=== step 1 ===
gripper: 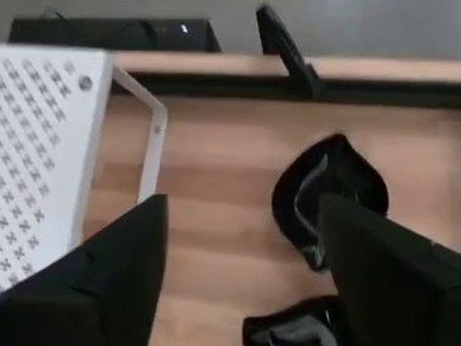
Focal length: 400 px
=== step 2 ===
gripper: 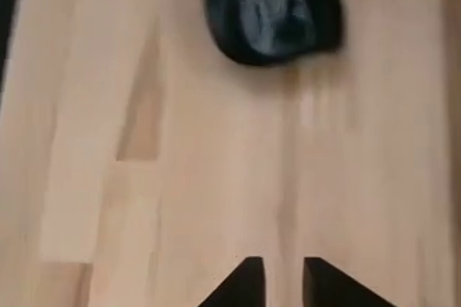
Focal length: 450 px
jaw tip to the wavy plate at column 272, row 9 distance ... 22.4 cm
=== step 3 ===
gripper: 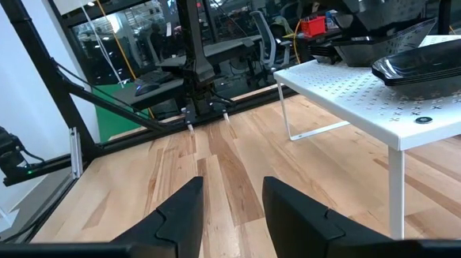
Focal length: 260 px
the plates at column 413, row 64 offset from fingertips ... right 16.4 cm, up 4.2 cm, forward 13.8 cm
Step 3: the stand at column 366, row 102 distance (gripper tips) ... 18.7 cm
